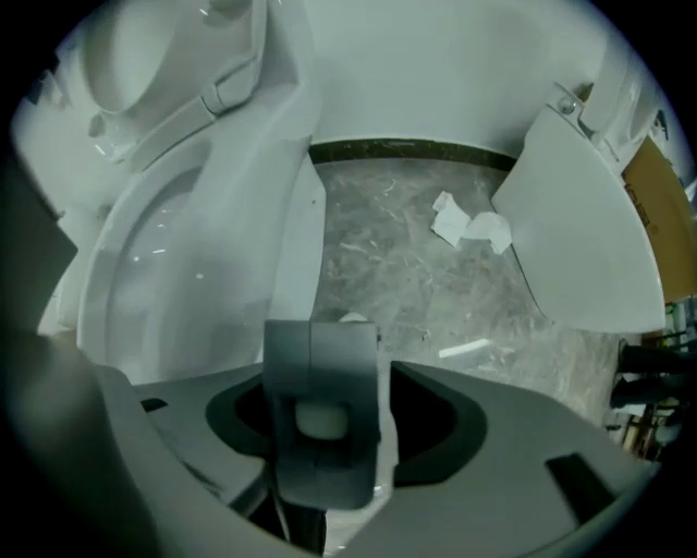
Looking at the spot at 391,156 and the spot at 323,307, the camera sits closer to the spot at 323,307.
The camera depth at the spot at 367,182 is 54 centimeters.
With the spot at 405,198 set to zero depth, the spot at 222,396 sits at -45 centimeters.
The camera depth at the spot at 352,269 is 45 centimeters.
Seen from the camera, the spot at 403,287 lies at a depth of 42 centimeters.
